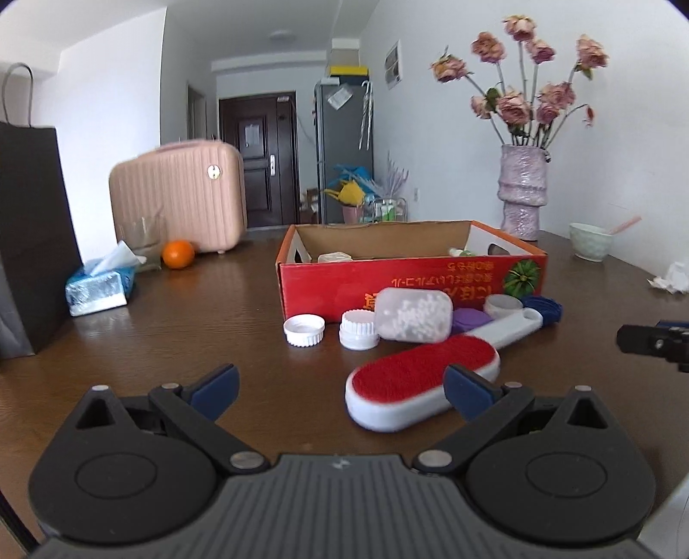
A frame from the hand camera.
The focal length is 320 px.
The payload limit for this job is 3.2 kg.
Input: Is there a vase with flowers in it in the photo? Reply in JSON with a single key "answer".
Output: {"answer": "yes"}
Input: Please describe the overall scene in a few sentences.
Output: A dark brown table in a white-walled room holds an open box, a brush-like tool with a white body, some caps and other household items. A suitcase, a black bag and a vase of flowers stand around them, with a door in the background. Part of a black gripper shows along the bottom edge.
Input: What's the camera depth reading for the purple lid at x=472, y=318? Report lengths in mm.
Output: 313 mm.
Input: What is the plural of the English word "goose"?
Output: Geese
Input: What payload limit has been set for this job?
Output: 3.2 kg
